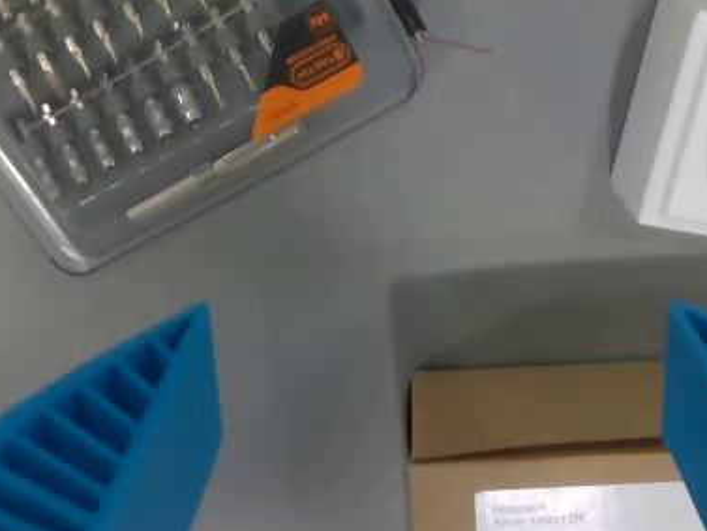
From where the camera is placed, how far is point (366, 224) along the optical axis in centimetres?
38.0

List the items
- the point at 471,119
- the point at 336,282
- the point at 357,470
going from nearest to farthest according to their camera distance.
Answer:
1. the point at 471,119
2. the point at 336,282
3. the point at 357,470

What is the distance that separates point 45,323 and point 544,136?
182 mm

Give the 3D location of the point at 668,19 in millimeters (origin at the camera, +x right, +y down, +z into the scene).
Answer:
(91, -71, 328)

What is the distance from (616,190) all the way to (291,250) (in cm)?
11.0

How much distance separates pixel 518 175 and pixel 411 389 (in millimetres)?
82

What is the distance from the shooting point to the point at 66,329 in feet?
1.31

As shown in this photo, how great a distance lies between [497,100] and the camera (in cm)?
36.1

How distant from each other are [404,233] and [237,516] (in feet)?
0.43

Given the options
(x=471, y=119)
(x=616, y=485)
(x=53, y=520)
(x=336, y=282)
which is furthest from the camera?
(x=336, y=282)

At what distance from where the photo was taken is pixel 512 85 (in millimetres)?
359

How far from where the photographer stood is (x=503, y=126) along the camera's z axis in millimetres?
364

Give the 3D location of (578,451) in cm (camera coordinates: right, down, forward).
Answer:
(6.8, 5.7, 33.9)

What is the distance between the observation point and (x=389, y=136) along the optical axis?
1.206 feet

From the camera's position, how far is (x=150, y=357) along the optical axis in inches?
5.42

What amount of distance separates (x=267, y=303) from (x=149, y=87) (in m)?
0.09

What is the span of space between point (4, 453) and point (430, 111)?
0.874 ft

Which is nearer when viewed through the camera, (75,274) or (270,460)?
(75,274)

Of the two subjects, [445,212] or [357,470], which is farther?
[357,470]

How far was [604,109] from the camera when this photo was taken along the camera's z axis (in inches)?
14.18

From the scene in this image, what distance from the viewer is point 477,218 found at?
37.7cm

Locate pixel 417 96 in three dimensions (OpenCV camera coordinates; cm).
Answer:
(2.0, -5.3, 36.2)

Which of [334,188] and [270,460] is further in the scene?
[270,460]
